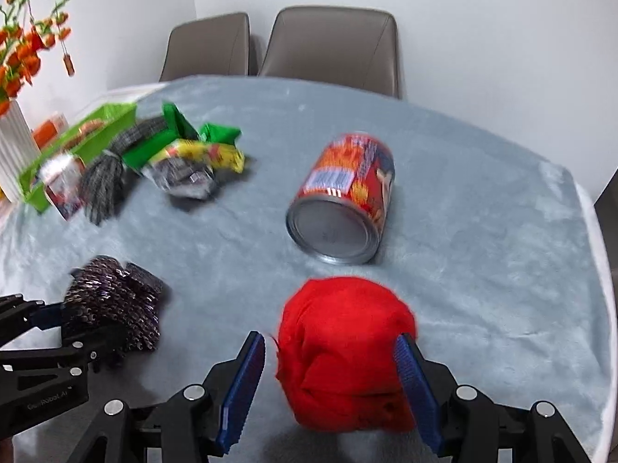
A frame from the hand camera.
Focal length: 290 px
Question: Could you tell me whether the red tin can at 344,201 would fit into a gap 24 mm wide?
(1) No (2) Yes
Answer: 1

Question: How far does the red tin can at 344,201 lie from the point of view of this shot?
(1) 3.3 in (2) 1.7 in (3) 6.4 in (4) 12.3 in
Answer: 3

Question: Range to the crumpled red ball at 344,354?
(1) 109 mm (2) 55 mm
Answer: 1

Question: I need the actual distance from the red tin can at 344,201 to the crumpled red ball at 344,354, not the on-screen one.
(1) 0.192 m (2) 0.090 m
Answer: 2

